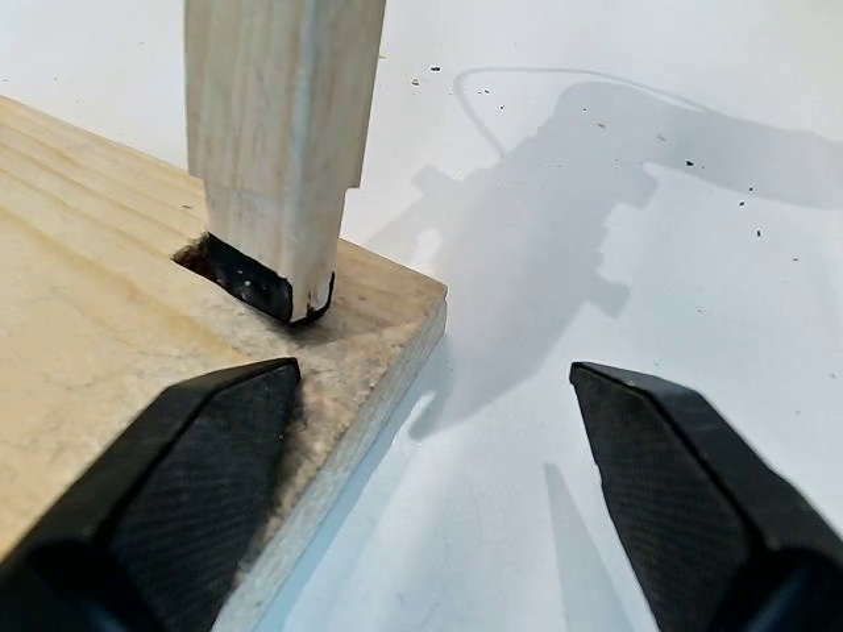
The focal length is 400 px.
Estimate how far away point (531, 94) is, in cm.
23.2
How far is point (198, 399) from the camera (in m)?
0.066
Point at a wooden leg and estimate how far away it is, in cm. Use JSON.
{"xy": [279, 69], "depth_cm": 7.3}
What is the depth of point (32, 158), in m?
0.145
